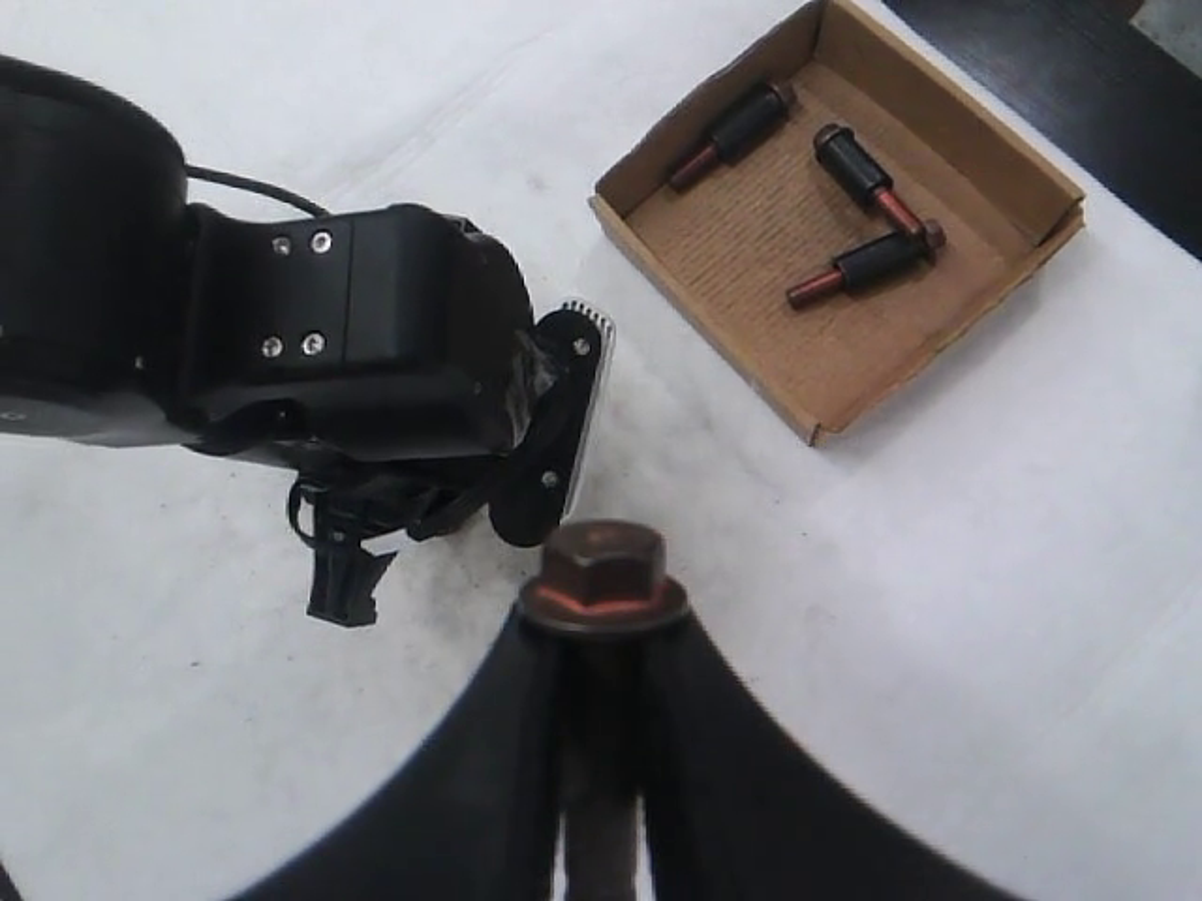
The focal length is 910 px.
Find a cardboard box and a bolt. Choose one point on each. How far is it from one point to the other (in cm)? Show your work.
Cardboard box: at (724, 244), depth ≈ 45.2 cm
Bolt: at (314, 342), depth ≈ 21.9 cm
Gap across the image ≈ 14.4 cm
Depth gap = 45.2 - 21.9 = 23.3 cm
Distance = √(gap across the image² + depth gap²) = √(14.4² + 23.3²) = 27.4 cm
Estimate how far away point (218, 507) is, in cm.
45.7
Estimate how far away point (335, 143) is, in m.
0.497
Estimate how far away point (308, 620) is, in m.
0.437
